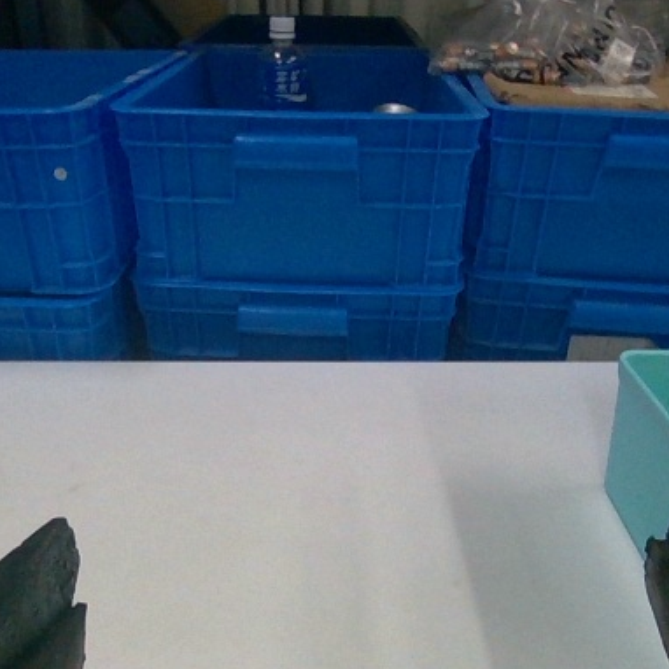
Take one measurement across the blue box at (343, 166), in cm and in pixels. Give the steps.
Actual span ~ 28.8 cm
Edges: (131, 164), (469, 168)
Span in pixels = sqrt((469 - 131)**2 + (168 - 164)**2) = 338 px
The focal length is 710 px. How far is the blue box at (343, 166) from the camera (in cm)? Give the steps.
Depth = focal length * actual span / span in pixels = 710 * 28.8 / 338 = 60.5 cm
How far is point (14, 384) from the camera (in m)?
0.599
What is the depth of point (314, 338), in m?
0.676
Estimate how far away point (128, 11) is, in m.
1.318
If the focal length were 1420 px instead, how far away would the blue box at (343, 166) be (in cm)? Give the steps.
Depth = focal length * actual span / span in pixels = 1420 * 28.8 / 338 = 121.0 cm
